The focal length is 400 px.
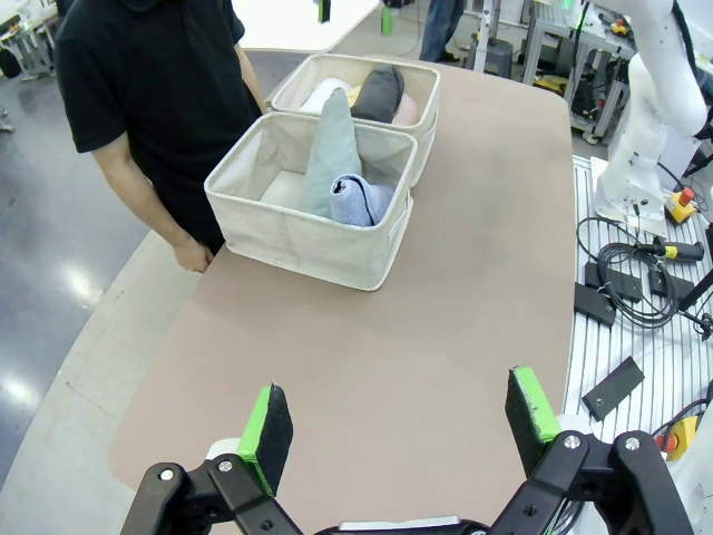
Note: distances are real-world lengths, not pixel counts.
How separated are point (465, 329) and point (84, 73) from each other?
2.380 feet

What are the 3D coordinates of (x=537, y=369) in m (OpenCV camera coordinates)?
(0.267, 0.143, 0.536)

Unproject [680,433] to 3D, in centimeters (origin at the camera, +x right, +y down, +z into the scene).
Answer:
(59.8, 29.6, 52.3)

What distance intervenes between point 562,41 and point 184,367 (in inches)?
115.37

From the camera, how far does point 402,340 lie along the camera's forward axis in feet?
1.872

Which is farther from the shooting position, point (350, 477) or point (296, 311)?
point (296, 311)

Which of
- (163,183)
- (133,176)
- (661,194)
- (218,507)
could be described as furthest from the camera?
(661,194)

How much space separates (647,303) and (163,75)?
3.541 ft

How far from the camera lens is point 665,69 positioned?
52.0cm

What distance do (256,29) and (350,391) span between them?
1.319 metres

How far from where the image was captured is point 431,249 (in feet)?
2.164

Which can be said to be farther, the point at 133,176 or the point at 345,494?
the point at 133,176

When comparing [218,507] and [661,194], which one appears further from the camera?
[661,194]

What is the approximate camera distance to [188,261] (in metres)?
0.873

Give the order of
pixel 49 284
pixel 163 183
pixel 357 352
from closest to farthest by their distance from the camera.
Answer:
1. pixel 357 352
2. pixel 163 183
3. pixel 49 284

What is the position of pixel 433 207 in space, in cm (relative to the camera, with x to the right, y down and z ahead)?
(14.3, -11.4, 70.9)

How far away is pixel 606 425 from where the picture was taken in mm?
604

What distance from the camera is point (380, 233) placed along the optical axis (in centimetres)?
51.9

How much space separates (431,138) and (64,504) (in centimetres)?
177.5

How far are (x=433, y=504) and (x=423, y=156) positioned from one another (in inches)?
22.67

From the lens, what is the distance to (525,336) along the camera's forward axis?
566 millimetres

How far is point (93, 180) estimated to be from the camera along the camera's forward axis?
2156mm

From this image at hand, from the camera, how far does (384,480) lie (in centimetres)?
46.1
